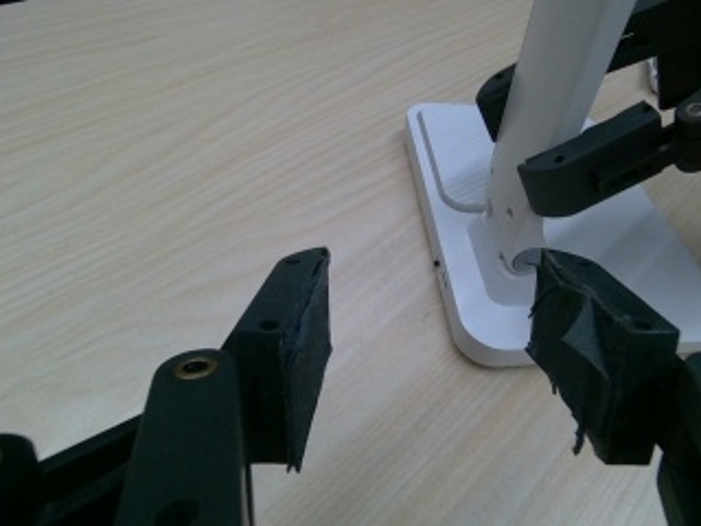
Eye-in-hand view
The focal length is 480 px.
(1) how far is it the spot at <537, 410> to the spot at <75, 90>
Answer in cm.
Solution: 32.3 cm
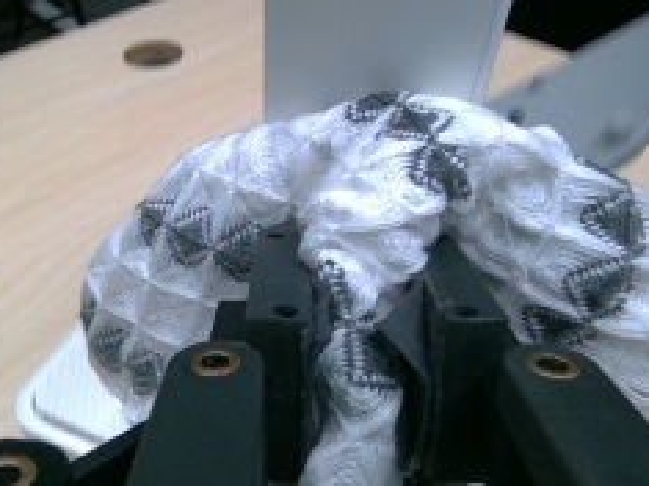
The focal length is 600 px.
(2) how far is it the spot at <255, 48> to the spot at <95, 197>
Answer in cm.
Solution: 21.5 cm
